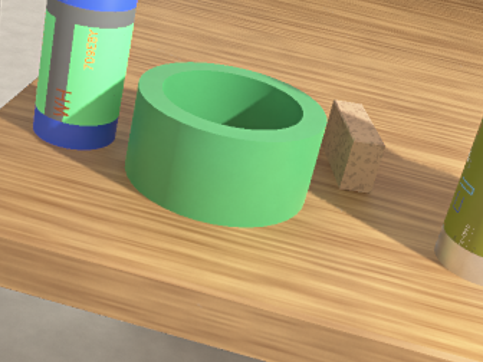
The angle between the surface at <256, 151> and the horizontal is 90°.
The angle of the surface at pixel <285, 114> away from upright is 0°.
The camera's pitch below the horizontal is 27°.
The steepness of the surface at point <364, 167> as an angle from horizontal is 90°.
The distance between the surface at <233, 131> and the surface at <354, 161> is 0.098 m.
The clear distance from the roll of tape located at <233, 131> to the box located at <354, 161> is 0.022 m.
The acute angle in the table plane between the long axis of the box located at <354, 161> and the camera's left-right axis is 85°.
